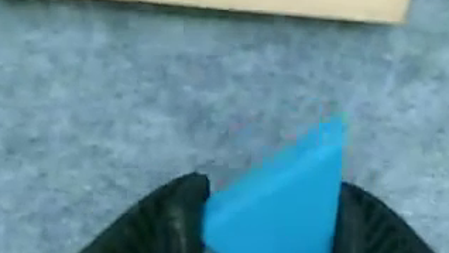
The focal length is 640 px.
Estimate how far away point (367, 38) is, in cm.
11.8
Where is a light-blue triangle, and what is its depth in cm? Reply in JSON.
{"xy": [271, 219], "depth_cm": 11.2}
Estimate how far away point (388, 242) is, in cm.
10.6
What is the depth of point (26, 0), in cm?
11.2
